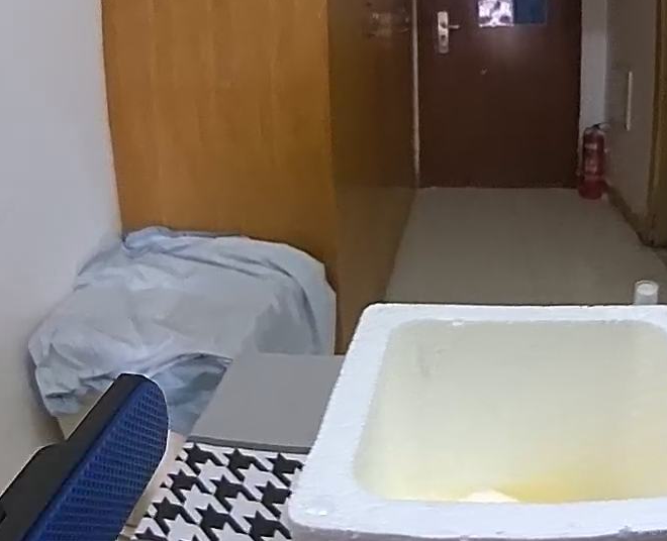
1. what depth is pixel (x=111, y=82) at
57.9 in.
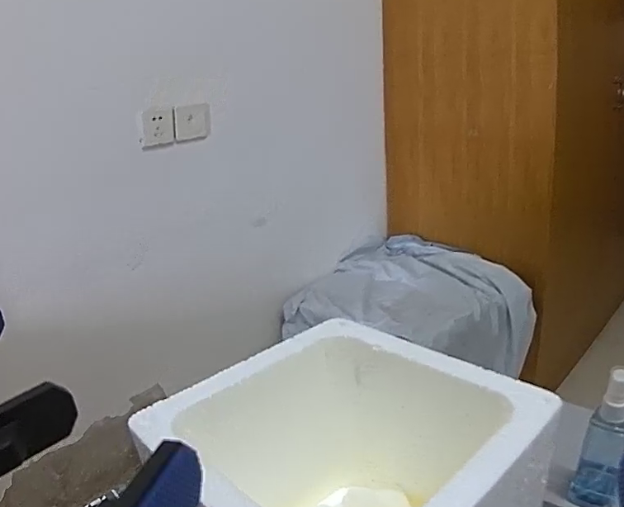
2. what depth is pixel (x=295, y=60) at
52.4 in.
